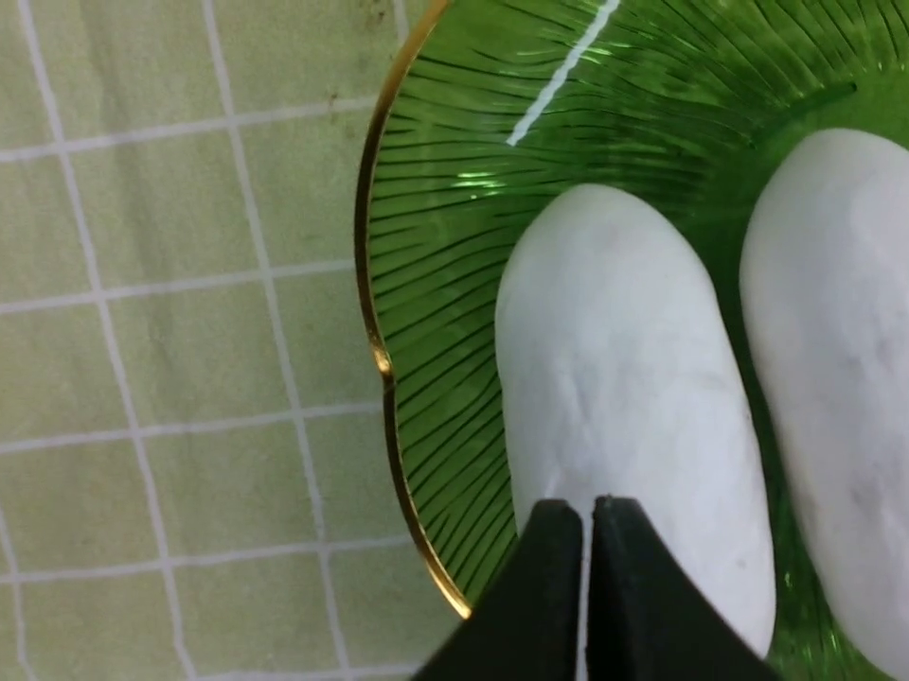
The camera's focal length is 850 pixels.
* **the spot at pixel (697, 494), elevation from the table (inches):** 2.3
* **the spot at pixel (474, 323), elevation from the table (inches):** 0.6
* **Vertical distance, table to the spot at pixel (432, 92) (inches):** 1.2
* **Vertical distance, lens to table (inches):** 8.4
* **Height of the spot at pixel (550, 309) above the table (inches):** 1.8
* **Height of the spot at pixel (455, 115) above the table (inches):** 0.9
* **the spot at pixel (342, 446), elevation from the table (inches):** 0.0
